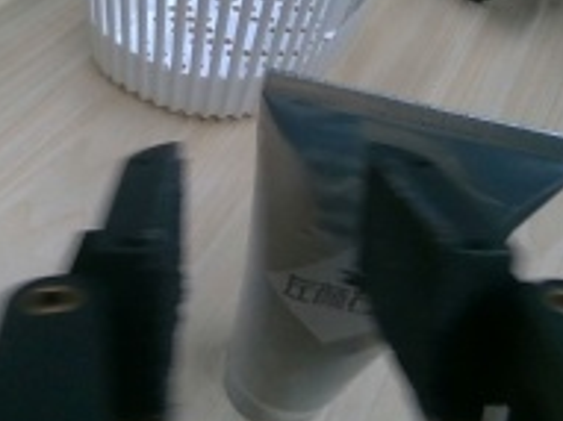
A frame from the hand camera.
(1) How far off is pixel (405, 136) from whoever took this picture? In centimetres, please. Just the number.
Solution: 9.7
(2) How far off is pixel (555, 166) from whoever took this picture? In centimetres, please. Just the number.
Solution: 10.8
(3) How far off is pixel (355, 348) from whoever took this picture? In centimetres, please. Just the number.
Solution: 16.9
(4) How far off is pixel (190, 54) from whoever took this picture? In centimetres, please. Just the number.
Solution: 25.1
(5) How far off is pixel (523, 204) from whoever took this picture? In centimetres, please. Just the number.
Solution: 10.2
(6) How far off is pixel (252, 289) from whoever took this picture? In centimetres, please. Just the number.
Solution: 16.8
